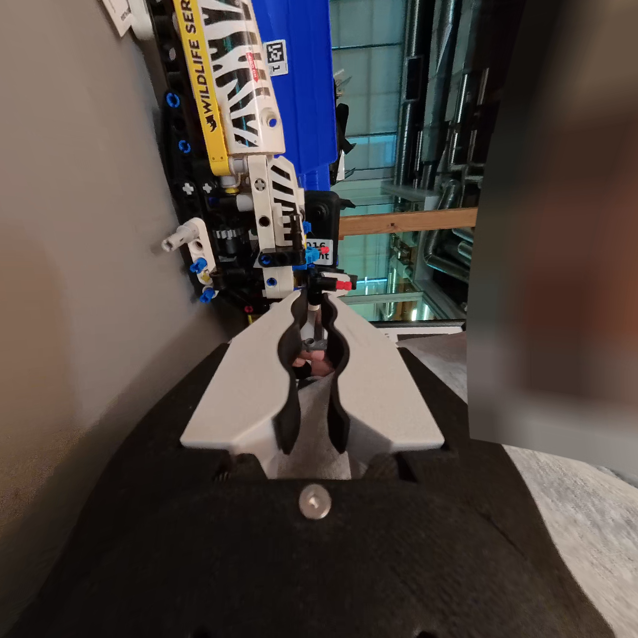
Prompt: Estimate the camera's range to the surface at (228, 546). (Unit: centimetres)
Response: The surface at (228, 546) sits about 4.5 cm away.

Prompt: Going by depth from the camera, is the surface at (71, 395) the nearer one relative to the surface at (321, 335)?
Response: Yes.

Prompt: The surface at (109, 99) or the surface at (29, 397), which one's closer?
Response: The surface at (29, 397) sits closer.

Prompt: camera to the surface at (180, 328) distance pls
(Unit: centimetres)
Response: Approximately 13.0 cm.

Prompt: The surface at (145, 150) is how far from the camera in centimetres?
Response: Maybe 11.2 cm.

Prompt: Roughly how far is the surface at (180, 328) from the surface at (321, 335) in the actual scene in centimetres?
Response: Around 9.0 cm.

